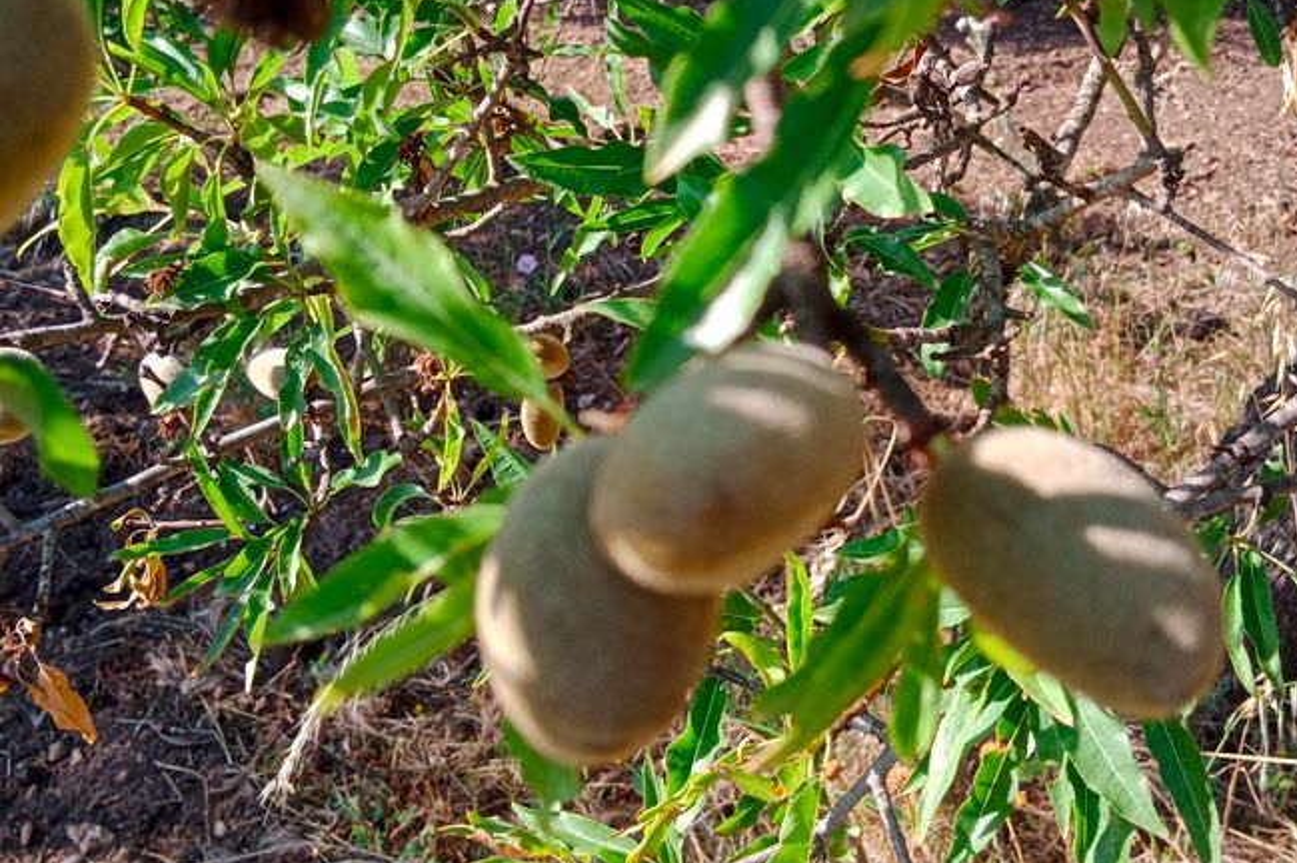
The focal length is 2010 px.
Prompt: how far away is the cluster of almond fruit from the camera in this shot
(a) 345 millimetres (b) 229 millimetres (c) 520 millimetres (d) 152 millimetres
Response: b

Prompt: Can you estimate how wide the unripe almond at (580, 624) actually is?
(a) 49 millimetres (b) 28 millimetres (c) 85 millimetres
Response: b

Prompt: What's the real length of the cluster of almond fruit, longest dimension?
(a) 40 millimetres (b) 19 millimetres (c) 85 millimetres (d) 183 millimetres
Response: c

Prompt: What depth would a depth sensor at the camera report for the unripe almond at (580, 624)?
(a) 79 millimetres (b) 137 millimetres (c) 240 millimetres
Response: c

